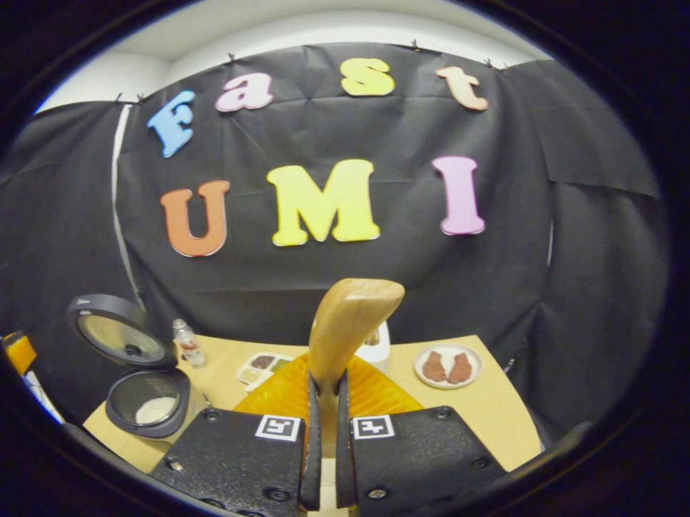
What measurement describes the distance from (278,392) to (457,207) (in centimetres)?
81.9

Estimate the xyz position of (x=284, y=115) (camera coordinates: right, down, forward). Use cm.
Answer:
(-20.3, -59.7, 67.5)

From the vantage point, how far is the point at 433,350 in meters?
0.63

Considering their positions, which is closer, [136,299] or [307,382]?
[307,382]

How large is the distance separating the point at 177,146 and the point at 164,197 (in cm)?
24.6

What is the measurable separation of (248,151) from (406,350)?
94.7 cm

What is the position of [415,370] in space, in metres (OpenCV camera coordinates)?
(0.209, 0.358, 0.564)

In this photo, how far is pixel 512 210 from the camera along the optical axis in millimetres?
718

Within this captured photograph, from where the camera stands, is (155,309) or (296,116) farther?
(155,309)

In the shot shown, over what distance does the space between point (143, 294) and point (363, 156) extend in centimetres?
113.7

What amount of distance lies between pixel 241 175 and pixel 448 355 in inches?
37.88

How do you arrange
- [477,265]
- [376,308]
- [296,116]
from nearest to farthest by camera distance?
[376,308]
[296,116]
[477,265]

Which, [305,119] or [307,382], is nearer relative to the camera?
[307,382]

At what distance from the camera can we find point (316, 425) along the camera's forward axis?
2.55 inches

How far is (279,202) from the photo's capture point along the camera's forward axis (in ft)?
2.46

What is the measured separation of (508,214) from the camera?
722 millimetres

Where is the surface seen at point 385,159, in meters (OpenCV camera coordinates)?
(0.146, -0.383, 0.721)

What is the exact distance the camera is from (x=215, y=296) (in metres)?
0.79

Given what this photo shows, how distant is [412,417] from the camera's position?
0.06 m

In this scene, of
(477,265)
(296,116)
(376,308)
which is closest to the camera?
(376,308)

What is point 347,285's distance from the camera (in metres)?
0.09

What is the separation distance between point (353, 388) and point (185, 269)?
0.92 metres

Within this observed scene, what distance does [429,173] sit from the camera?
72.2 cm
